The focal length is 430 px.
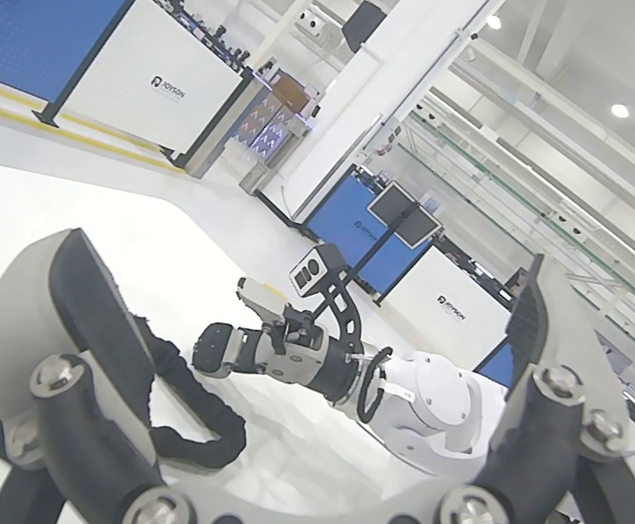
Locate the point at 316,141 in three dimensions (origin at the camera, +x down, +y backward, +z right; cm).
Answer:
(-130.9, -457.7, -0.5)

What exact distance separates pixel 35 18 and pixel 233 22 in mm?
3848

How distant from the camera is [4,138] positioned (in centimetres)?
211.0

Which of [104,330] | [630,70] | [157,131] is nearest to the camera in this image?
[104,330]

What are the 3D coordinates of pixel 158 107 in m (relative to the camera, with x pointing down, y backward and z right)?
(-1.191, -3.194, -1.229)

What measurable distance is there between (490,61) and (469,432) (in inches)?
222.05

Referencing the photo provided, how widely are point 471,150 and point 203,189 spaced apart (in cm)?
367.0

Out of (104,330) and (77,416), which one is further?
(104,330)

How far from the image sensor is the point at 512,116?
5.50 meters

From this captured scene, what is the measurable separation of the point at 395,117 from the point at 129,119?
2.70 metres

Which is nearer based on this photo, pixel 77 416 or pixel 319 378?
pixel 77 416

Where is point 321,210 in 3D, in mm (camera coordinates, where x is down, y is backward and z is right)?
(-577, -4837, 45)

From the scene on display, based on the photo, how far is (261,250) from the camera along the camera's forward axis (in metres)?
3.60

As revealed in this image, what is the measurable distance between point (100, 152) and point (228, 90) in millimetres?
1231

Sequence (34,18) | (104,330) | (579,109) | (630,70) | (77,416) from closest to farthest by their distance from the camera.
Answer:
(77,416) < (104,330) < (34,18) < (630,70) < (579,109)

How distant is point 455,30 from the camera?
3998mm

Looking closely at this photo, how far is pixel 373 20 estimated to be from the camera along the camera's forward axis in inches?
174.53

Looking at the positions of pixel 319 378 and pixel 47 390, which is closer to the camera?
pixel 47 390

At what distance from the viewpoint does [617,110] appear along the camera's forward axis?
473.0cm

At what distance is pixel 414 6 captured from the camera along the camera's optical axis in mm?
4088

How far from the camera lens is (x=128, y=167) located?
296.9 centimetres

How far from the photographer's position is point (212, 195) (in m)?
3.86

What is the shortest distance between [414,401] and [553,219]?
576.0 centimetres
